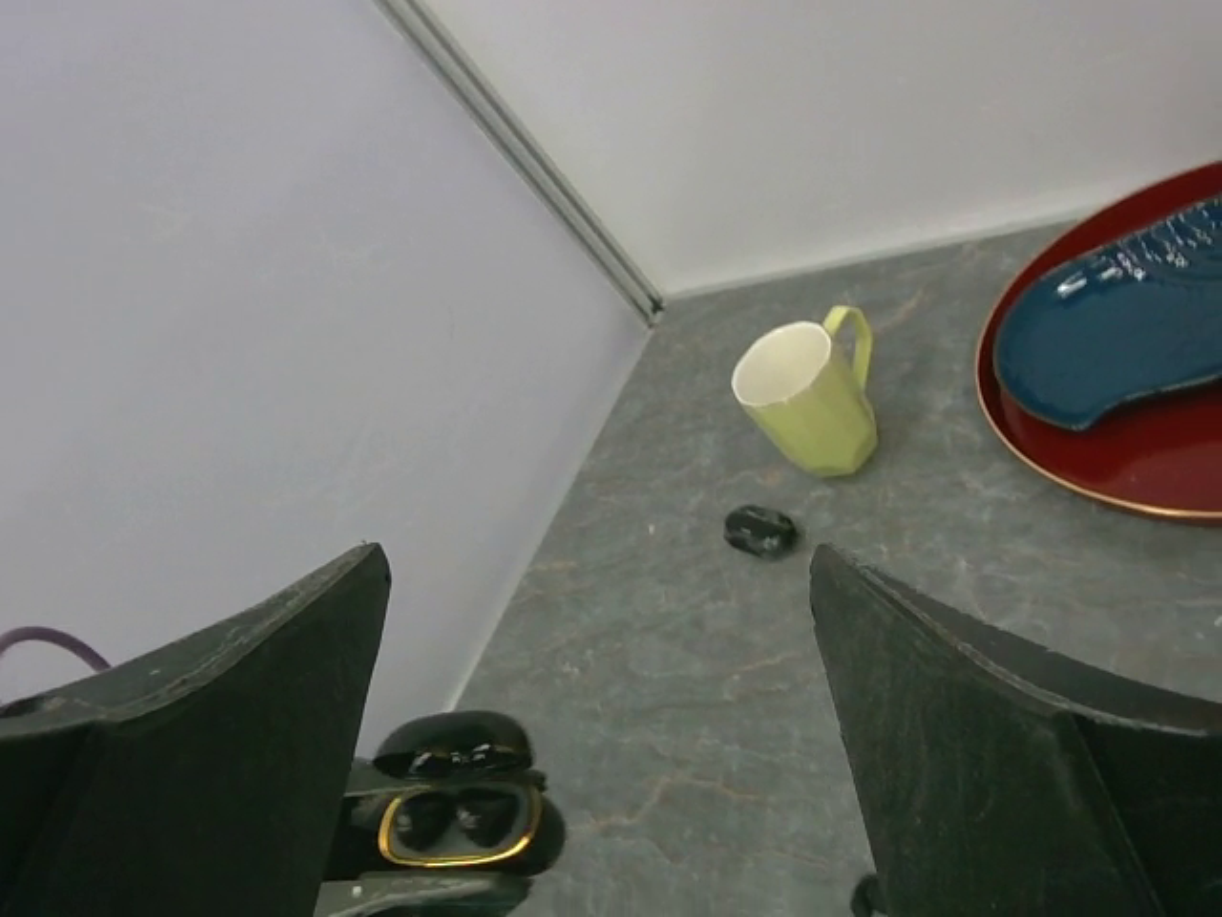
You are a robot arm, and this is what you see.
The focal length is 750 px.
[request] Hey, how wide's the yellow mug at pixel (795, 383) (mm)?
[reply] About 95 mm.
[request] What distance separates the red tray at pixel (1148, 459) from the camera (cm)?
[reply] Roughly 45.5 cm.
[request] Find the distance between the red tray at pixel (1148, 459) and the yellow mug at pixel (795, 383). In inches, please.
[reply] roughly 8.9 in
